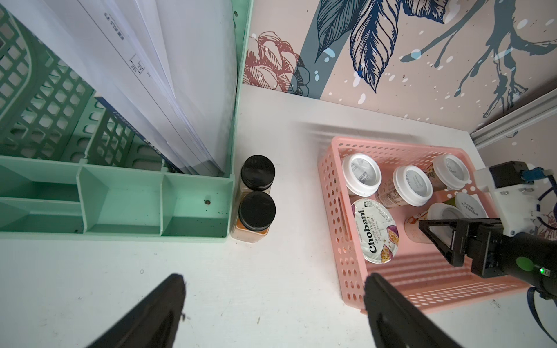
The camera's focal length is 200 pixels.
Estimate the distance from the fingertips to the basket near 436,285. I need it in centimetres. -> ~43.5 cm.
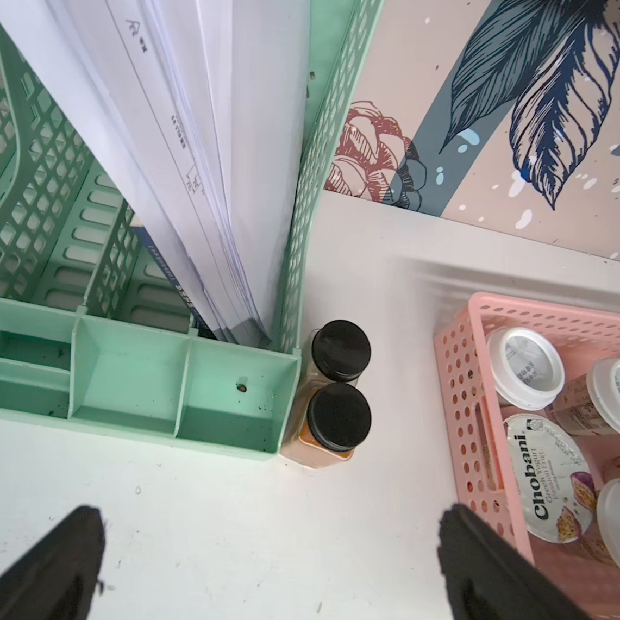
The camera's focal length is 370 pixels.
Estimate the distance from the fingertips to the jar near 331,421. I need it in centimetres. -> ~15.7 cm.
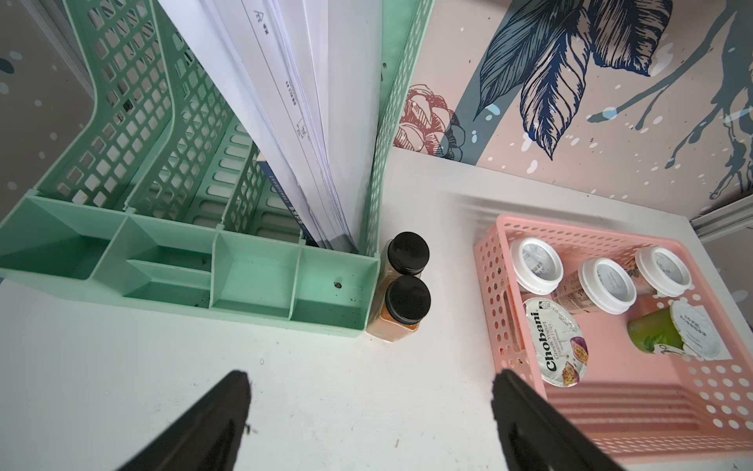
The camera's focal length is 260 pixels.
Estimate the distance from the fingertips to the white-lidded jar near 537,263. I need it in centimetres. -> ~33.4 cm.
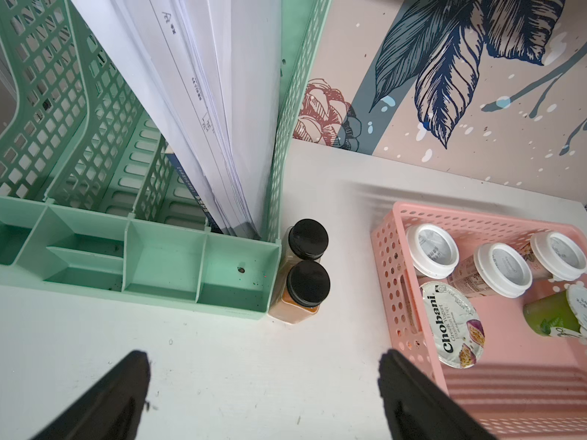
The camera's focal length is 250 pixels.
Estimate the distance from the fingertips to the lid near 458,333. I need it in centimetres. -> ~33.1 cm.
